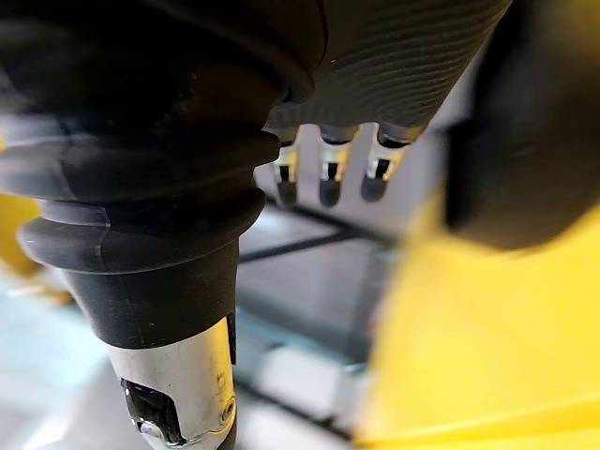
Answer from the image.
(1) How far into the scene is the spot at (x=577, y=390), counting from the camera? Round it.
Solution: I'd estimate 14 cm.
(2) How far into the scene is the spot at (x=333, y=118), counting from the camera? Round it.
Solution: I'd estimate 9 cm.
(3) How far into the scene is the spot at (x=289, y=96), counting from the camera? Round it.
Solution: I'd estimate 6 cm.
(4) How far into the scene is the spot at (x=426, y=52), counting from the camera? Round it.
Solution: I'd estimate 6 cm.
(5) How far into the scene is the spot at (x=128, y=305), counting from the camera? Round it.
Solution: I'd estimate 7 cm.
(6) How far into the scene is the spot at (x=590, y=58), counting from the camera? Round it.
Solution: I'd estimate 12 cm.
